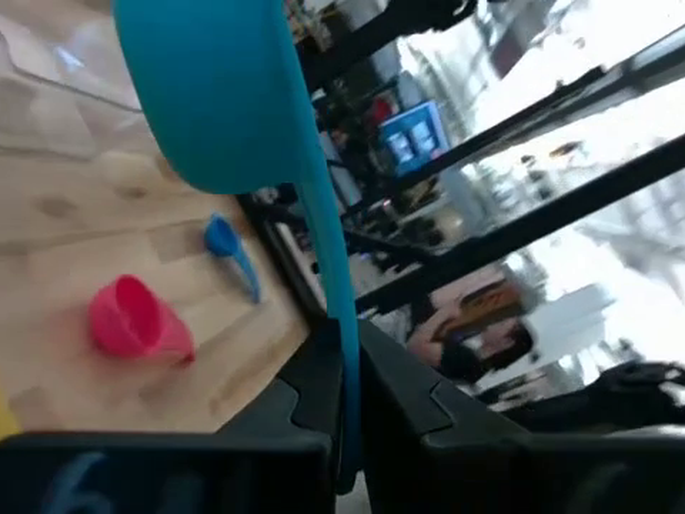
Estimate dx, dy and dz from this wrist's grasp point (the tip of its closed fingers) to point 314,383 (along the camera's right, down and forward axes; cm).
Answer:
(-0.6, 0.0, -3.8)

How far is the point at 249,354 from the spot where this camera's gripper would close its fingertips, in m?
0.436

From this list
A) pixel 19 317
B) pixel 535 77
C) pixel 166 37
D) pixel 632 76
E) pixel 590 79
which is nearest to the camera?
pixel 166 37

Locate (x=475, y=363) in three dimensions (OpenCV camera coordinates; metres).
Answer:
(0.739, 0.594, 2.634)

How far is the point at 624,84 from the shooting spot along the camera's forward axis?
2.697 meters

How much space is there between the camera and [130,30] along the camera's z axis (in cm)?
9.3

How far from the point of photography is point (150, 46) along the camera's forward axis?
9.3cm

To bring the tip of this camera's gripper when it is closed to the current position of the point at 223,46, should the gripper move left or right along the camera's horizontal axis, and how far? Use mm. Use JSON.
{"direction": "left", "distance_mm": 26}

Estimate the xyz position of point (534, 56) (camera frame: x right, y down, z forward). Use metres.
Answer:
(1.530, -1.607, 3.819)

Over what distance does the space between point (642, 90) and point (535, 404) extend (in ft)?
8.597

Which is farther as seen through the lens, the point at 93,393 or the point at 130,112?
the point at 130,112

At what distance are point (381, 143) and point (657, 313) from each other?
258.7 cm

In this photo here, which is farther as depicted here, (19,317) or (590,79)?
(590,79)

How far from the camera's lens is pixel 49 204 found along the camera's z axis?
34.1 cm

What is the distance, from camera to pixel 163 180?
0.536 meters

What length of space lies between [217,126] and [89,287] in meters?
0.295

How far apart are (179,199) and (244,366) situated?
216 millimetres

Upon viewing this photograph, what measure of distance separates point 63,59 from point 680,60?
275.2cm

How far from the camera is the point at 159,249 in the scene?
0.455 m

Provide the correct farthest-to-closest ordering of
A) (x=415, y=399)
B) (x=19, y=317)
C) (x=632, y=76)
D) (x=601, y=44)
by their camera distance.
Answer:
(x=601, y=44), (x=632, y=76), (x=19, y=317), (x=415, y=399)

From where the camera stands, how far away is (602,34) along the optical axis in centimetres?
347.0

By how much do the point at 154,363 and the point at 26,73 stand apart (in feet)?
0.927

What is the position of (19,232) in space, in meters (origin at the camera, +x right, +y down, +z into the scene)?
(-0.224, -0.017, 0.302)

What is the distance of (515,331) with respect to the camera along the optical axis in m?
2.638

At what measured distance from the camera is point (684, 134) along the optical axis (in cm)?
65.1

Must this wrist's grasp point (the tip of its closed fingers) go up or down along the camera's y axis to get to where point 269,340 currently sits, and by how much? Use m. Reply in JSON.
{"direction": "down", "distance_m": 0.088}

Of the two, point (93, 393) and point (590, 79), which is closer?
point (93, 393)
